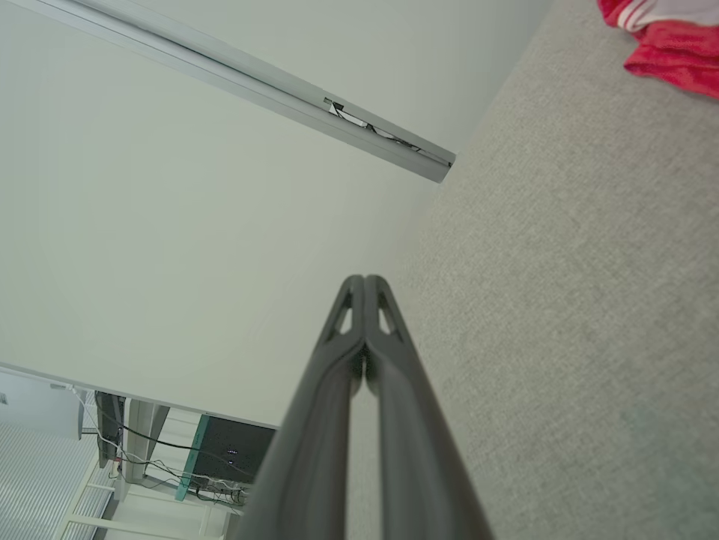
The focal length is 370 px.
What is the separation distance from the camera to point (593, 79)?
0.694 feet

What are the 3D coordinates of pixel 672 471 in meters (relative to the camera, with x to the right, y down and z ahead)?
(0.107, 0.069, 0.118)

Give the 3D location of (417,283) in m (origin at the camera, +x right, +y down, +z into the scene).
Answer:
(0.056, 0.013, 0.353)

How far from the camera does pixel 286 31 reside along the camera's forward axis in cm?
55.1

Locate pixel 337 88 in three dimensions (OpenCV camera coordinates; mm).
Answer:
(-36, -301, 600)

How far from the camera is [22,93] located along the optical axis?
1.959ft

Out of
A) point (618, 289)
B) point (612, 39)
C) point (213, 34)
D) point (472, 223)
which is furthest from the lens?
point (213, 34)

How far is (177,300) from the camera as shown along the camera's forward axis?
2.910 ft

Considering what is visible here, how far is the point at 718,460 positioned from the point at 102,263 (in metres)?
0.991

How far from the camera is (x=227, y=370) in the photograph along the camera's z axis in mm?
1062

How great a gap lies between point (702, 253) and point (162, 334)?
1.060m

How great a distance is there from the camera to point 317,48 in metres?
0.564

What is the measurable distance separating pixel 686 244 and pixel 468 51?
1.783ft

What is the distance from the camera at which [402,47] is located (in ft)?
1.839

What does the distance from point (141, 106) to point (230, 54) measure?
0.607ft

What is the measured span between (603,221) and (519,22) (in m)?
0.521

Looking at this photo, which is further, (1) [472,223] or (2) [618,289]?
(1) [472,223]

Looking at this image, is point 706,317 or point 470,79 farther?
point 470,79

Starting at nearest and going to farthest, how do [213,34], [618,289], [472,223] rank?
[618,289]
[472,223]
[213,34]

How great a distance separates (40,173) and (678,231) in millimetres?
932

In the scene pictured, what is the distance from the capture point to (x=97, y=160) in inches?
26.53

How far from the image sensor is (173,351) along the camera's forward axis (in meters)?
1.001

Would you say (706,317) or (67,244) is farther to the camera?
(67,244)
